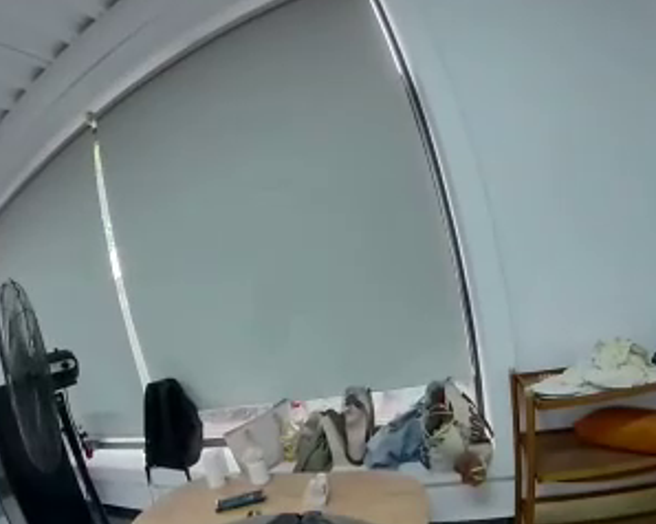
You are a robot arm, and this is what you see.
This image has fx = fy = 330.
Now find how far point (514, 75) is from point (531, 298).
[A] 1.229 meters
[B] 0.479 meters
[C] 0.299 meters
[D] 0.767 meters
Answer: D
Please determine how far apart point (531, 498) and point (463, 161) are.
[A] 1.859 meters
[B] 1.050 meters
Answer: B
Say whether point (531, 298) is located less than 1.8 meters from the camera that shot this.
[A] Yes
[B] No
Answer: A
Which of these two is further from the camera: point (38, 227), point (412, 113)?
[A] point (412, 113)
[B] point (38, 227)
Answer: B
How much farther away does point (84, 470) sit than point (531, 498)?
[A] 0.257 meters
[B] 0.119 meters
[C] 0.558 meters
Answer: A
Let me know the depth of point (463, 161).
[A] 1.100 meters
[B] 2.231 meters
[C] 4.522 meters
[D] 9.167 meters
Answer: A
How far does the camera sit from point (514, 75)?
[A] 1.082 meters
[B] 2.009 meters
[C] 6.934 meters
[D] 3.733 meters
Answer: A
